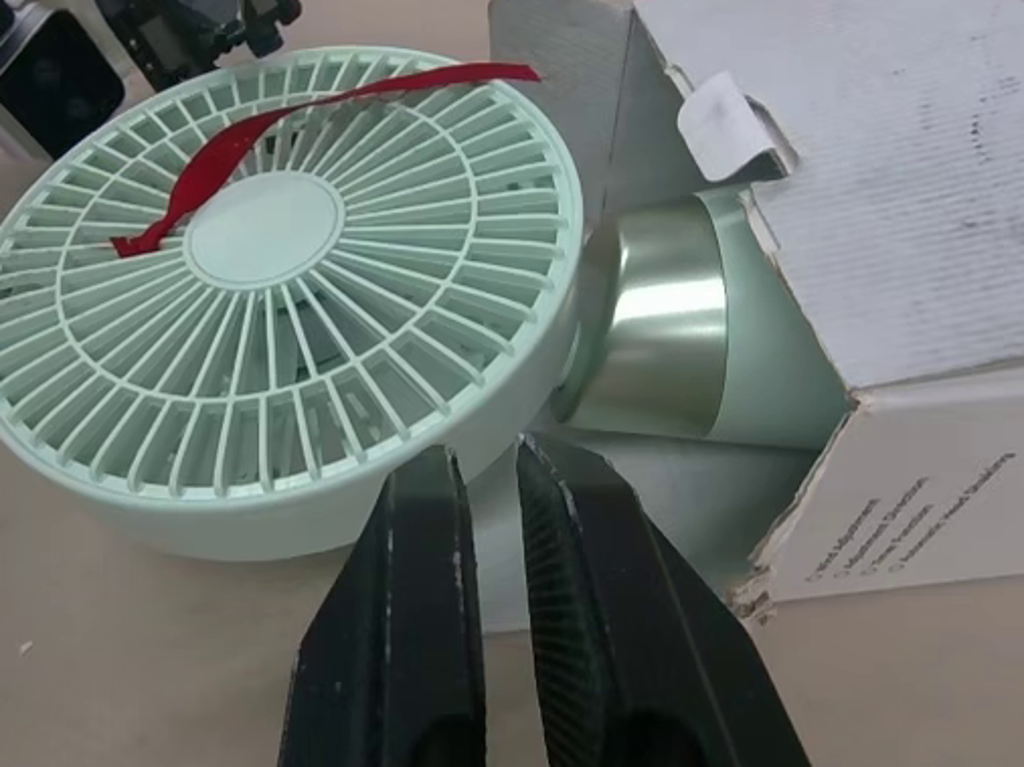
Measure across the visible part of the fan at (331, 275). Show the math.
Physical size ≈ 13.7 cm
Endpoints: (15, 449), (565, 148)
Apparent size = √((565 - 15)² + (449 - 148)²) = 627 px
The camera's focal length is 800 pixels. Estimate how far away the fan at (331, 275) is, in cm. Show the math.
Distance from the camera = focal length × physical size / apparent size = 800 × 13.7 / 627 = 17.5 cm
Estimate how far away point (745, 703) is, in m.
0.061
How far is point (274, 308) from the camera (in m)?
0.171
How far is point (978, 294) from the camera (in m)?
0.145
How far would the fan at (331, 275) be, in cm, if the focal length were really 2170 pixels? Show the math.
Distance from the camera = focal length × physical size / apparent size = 2170 × 13.7 / 627 = 47.4 cm
